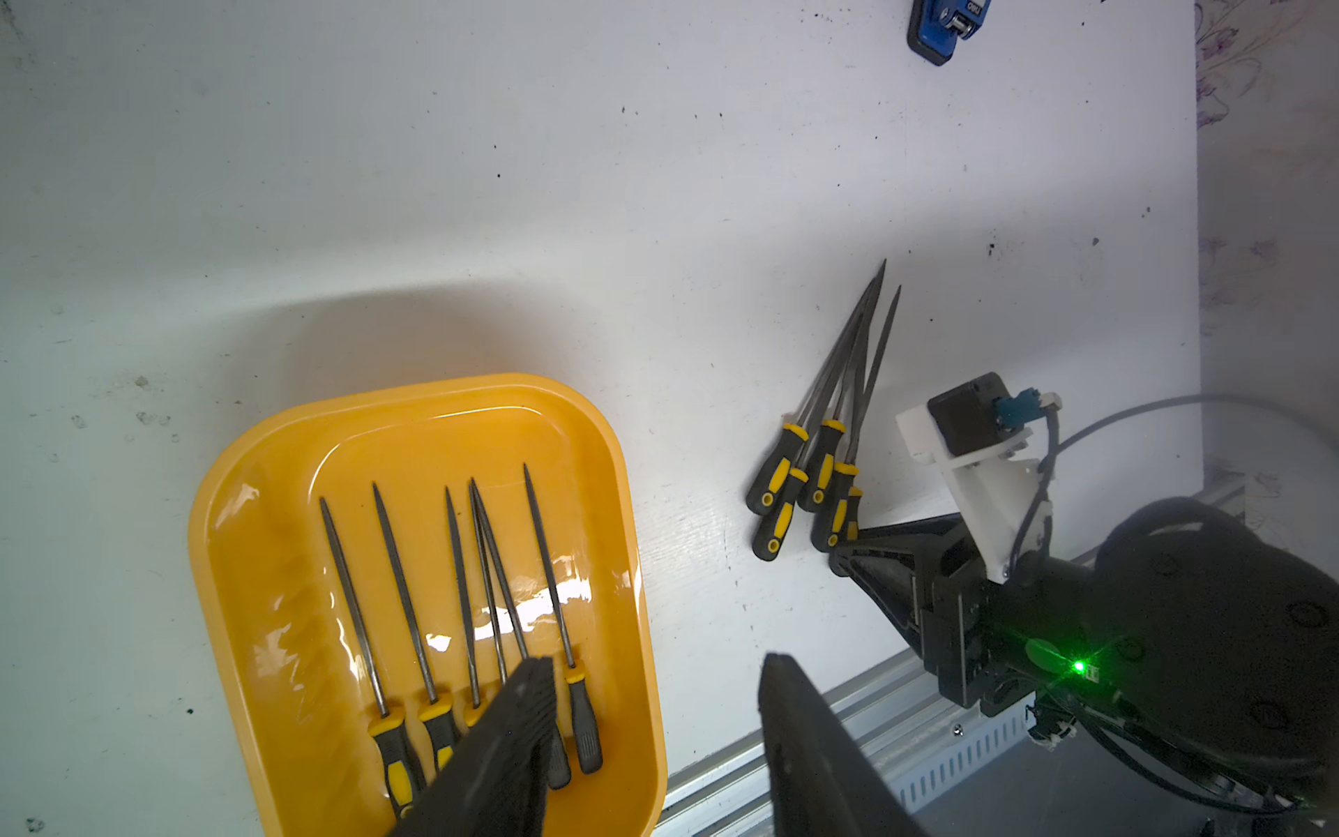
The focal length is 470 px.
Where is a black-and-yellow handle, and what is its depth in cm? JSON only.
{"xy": [783, 457], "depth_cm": 31.5}
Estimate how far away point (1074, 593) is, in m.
0.219
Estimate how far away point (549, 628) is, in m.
0.280
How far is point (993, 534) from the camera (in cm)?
24.7
